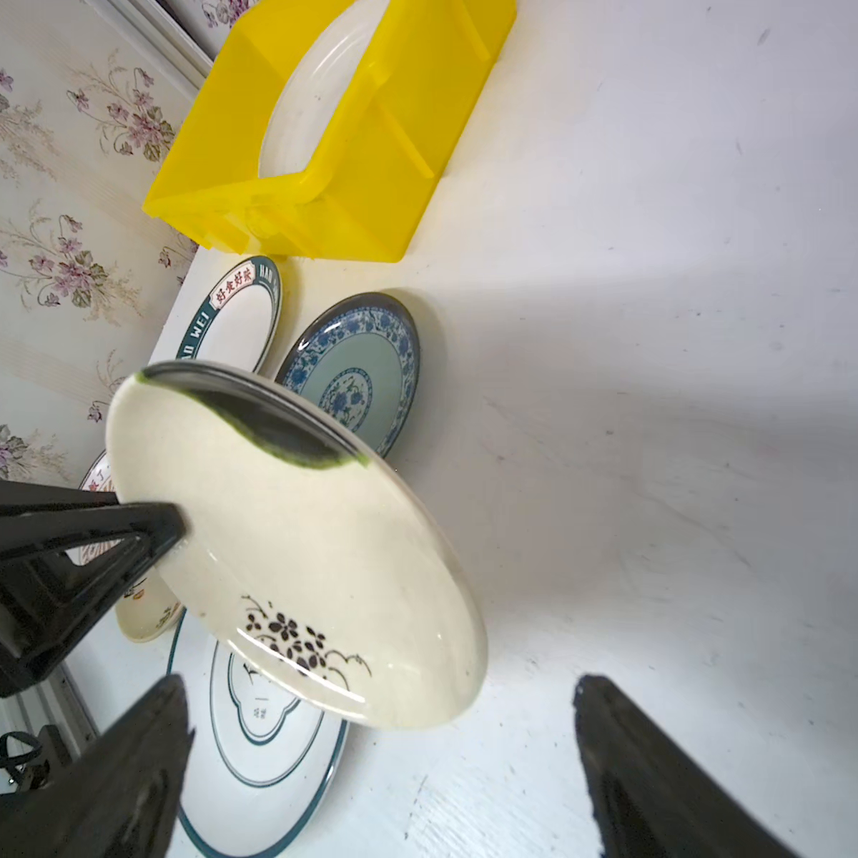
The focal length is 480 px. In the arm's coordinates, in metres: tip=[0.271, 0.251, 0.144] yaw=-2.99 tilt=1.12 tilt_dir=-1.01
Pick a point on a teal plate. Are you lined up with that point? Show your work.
Teal plate: pixel (351, 367)
Going straight down, the gripper lands at: (597, 701)
Error right in the picture: about -0.127 m
Error up in the picture: about 0.202 m
Picture right, in the arm's axes = (cos(yaw), sin(yaw)) = (cos(-2.99), sin(-2.99)) = (-0.989, -0.151)
Picture up, in the arm's axes = (-sin(yaw), cos(yaw)) = (0.151, -0.989)
Move = error right * picture right + error up * picture up = -0.127 * (-0.989, -0.151) + 0.202 * (0.151, -0.989) = (0.156, -0.181) m
Target = tip + move = (0.271, 0.251) + (0.156, -0.181) = (0.427, 0.070) m
Length of the move = sqrt(0.156^2 + (-0.181)^2) = 0.239 m
Lined up (within 0.02 m)? 0.239 >= 0.02, so no
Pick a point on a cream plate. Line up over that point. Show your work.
Cream plate: pixel (313, 567)
Going straight down, the gripper lands at: (597, 701)
Error right in the picture: about -0.061 m
Error up in the picture: about 0.042 m
Picture right, in the arm's axes = (cos(yaw), sin(yaw)) = (cos(-2.99), sin(-2.99)) = (-0.989, -0.151)
Picture up, in the arm's axes = (-sin(yaw), cos(yaw)) = (0.151, -0.989)
Move = error right * picture right + error up * picture up = -0.061 * (-0.989, -0.151) + 0.042 * (0.151, -0.989) = (0.067, -0.032) m
Target = tip + move = (0.271, 0.251) + (0.067, -0.032) = (0.338, 0.219) m
Length of the move = sqrt(0.067^2 + (-0.032)^2) = 0.074 m
Lined up already (within 0.02 m)? 0.074 >= 0.02, so no
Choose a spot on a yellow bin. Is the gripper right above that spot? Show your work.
Yellow bin: pixel (347, 209)
Going straight down, the gripper lands at: (597, 701)
Error right in the picture: about -0.079 m
Error up in the picture: about 0.268 m
Picture right, in the arm's axes = (cos(yaw), sin(yaw)) = (cos(-2.99), sin(-2.99)) = (-0.989, -0.151)
Picture up, in the arm's axes = (-sin(yaw), cos(yaw)) = (0.151, -0.989)
Move = error right * picture right + error up * picture up = -0.079 * (-0.989, -0.151) + 0.268 * (0.151, -0.989) = (0.119, -0.253) m
Target = tip + move = (0.271, 0.251) + (0.119, -0.253) = (0.390, -0.002) m
Length of the move = sqrt(0.119^2 + (-0.253)^2) = 0.280 m
Lined up (within 0.02 m)? 0.280 >= 0.02, so no
